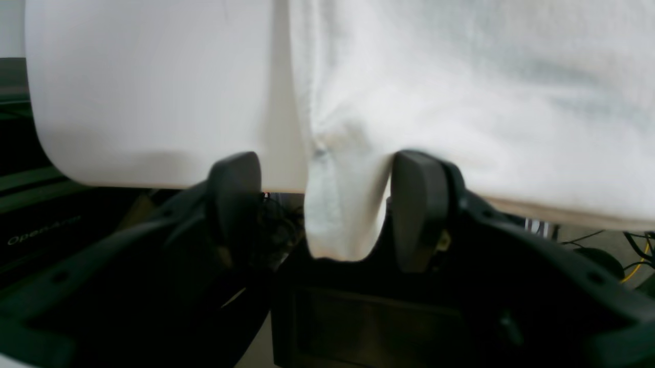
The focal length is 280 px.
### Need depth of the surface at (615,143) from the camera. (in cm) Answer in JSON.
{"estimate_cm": 12.7}

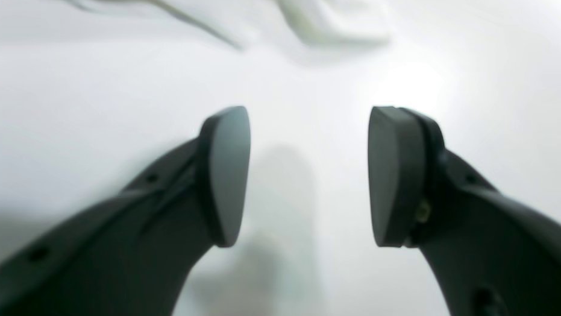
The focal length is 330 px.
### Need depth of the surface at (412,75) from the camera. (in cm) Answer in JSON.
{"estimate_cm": 18.8}

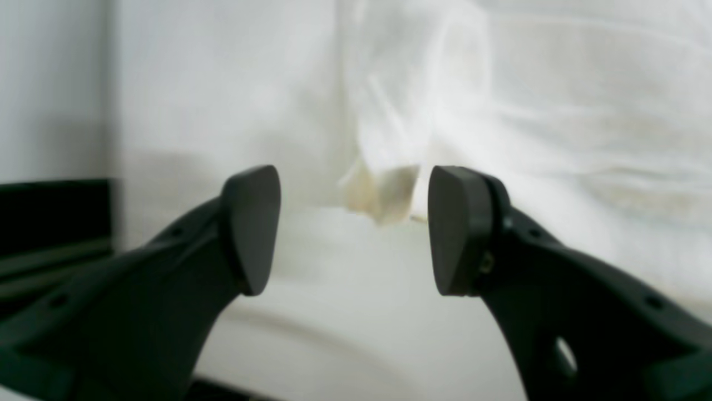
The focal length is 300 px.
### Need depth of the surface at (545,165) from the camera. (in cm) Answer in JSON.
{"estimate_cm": 14.4}

